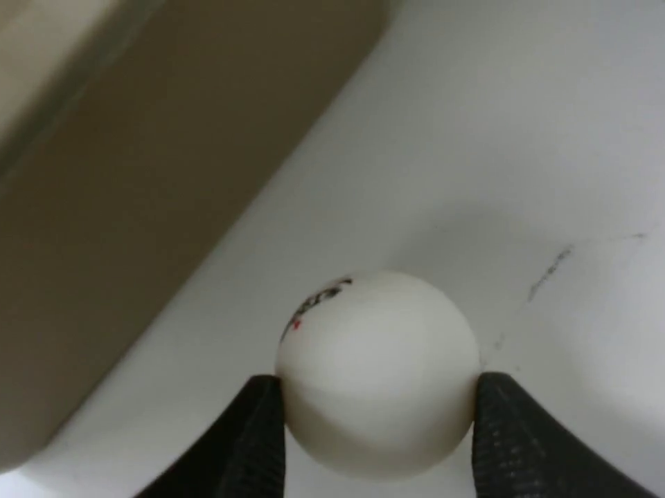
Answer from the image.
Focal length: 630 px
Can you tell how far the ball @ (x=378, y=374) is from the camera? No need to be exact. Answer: About 4 inches from the camera.
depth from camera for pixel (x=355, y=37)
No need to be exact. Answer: About 6 inches from the camera.
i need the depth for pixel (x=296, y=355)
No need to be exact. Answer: 4 inches from the camera.
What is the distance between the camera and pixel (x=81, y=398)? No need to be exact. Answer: The camera is 6 inches from pixel (x=81, y=398).
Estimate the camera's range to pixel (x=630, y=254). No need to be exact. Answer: The camera is 6 inches from pixel (x=630, y=254).
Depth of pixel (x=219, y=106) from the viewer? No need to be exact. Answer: The depth is 5 inches.
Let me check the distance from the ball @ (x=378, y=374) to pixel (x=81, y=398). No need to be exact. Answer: Roughly 3 inches.
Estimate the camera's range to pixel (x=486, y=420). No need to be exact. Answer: 4 inches, roughly.
